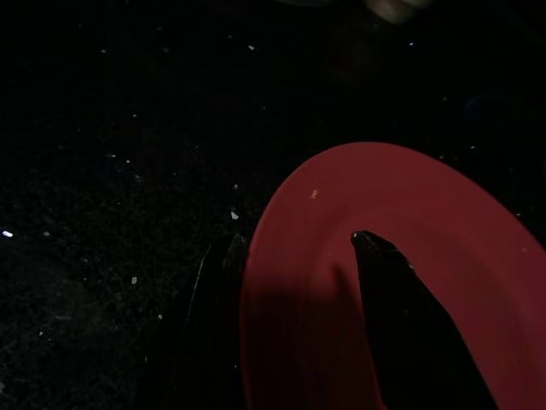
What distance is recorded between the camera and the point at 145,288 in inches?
5.36

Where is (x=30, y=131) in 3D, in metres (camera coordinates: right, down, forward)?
(-0.107, -0.031, 0.150)

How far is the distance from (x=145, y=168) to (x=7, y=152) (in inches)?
2.12

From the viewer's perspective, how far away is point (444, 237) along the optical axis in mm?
209

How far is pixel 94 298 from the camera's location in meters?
0.127

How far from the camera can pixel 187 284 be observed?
8.1 centimetres

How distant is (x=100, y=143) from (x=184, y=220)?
0.177 ft

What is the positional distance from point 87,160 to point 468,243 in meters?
0.216

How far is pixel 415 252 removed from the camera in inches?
7.10

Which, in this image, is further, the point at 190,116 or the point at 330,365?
the point at 190,116

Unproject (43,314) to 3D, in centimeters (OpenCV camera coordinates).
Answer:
(-8.0, 3.8, 11.8)

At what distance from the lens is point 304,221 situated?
0.511ft

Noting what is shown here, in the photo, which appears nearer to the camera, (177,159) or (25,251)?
(25,251)

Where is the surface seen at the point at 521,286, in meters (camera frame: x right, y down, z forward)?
(0.147, 0.050, 0.205)

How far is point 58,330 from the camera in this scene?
0.117 meters

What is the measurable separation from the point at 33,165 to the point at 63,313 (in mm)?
65

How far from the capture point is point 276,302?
13.3cm

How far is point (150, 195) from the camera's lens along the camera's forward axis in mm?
157

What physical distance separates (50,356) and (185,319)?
0.244 feet

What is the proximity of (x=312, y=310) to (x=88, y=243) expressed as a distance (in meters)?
0.093

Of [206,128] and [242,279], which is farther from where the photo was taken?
[206,128]
